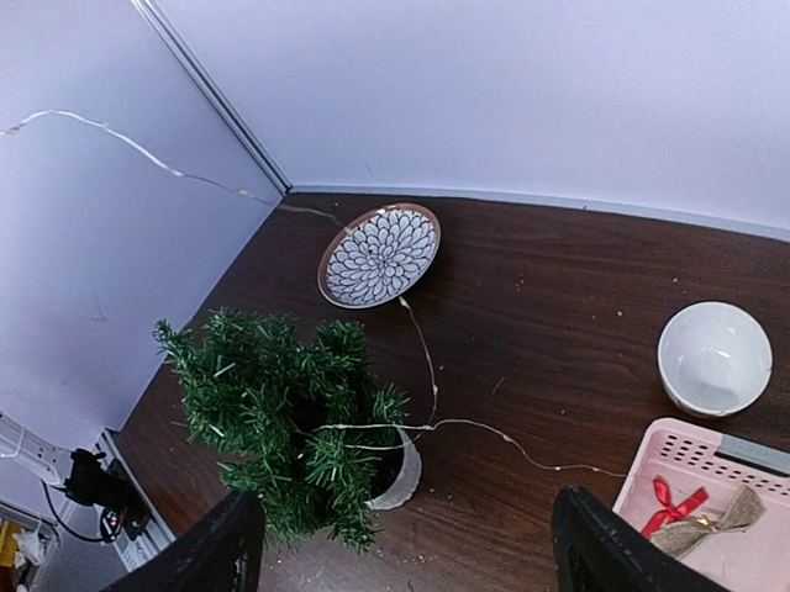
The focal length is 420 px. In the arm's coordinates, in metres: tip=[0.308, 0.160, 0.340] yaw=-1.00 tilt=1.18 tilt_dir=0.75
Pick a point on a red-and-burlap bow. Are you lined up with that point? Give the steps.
Red-and-burlap bow: pixel (670, 514)
Where the gripper would land, going straight down: (551, 565)
Offset right in the image: about 0.120 m
Offset up in the image: about 0.020 m
Image right, in the arm's axes = (cos(yaw), sin(yaw)) = (cos(-1.00), sin(-1.00)) = (0.540, -0.841)
Image up, in the arm's axes = (-sin(yaw), cos(yaw)) = (0.841, 0.540)
Move = offset right * image right + offset up * image up = 0.120 * (0.540, -0.841) + 0.020 * (0.841, 0.540) = (0.082, -0.090) m
Goal = tip + move = (0.308, 0.160) + (0.082, -0.090) = (0.390, 0.070) m
Length of the move = sqrt(0.082^2 + (-0.090)^2) = 0.122 m
Lined up (within 0.02 m)? 0.122 >= 0.02, so no
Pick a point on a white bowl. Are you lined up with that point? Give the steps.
White bowl: pixel (714, 348)
Where the gripper would land, going straight down: (551, 565)
Offset right in the image: about 0.211 m
Offset up in the image: about 0.163 m
Image right, in the arm's axes = (cos(yaw), sin(yaw)) = (cos(-1.00), sin(-1.00)) = (0.540, -0.841)
Image up, in the arm's axes = (-sin(yaw), cos(yaw)) = (0.841, 0.540)
Move = offset right * image right + offset up * image up = 0.211 * (0.540, -0.841) + 0.163 * (0.841, 0.540) = (0.251, -0.089) m
Goal = tip + move = (0.308, 0.160) + (0.251, -0.089) = (0.559, 0.071) m
Length of the move = sqrt(0.251^2 + (-0.089)^2) = 0.266 m
Lined up (within 0.02 m)? 0.266 >= 0.02, so no
